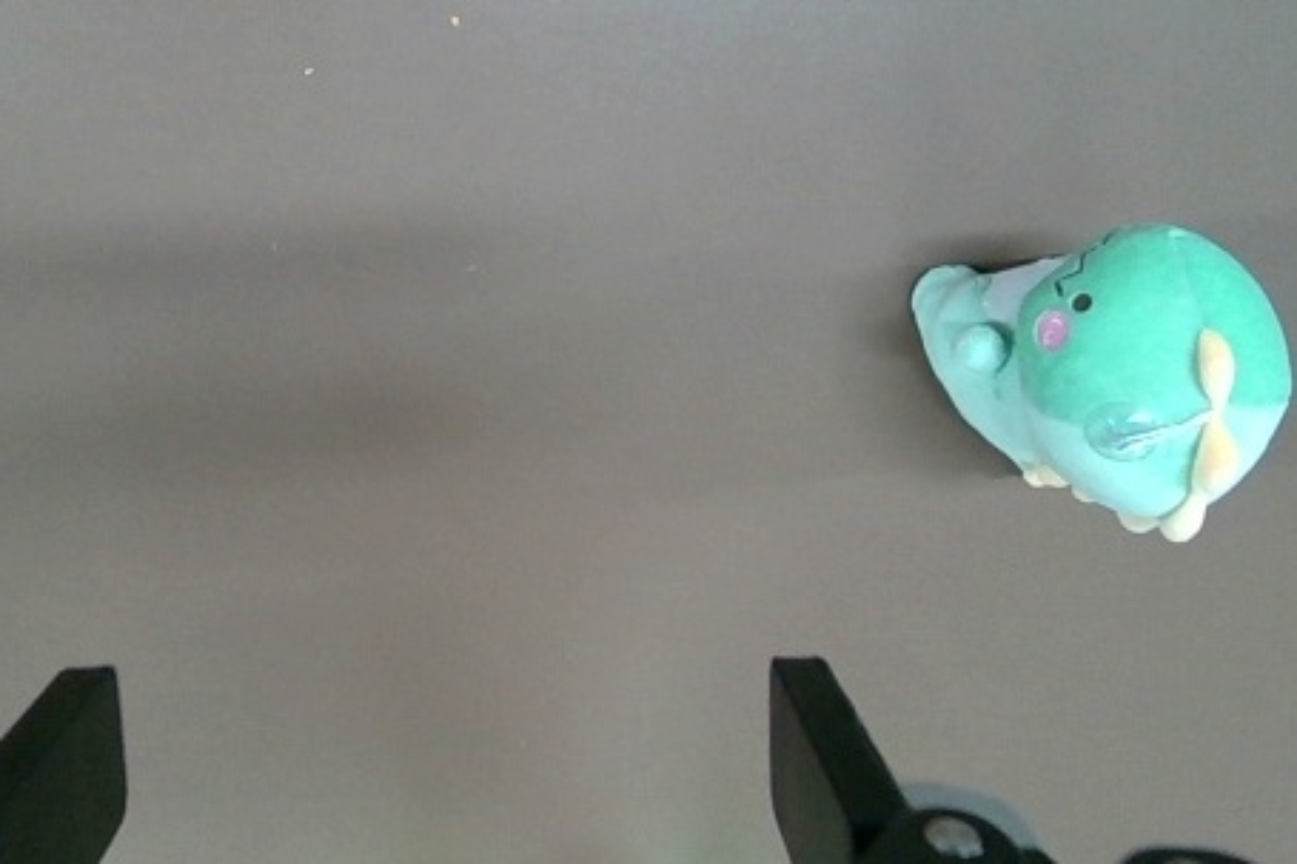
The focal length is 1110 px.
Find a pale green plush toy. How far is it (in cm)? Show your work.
Location: (1124, 363)
Opposite edges: (1026, 265), (1238, 477)
Size in pixels = √((1238 − 1026)² + (477 − 265)²) = 300 px
Real size ≈ 12.4 cm
Distance from the camera = focal length × real size / size in pixels = 1110 × 12.4 / 300 = 45.9 cm
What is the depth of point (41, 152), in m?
0.602
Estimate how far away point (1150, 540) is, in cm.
63.1
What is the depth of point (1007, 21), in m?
0.574
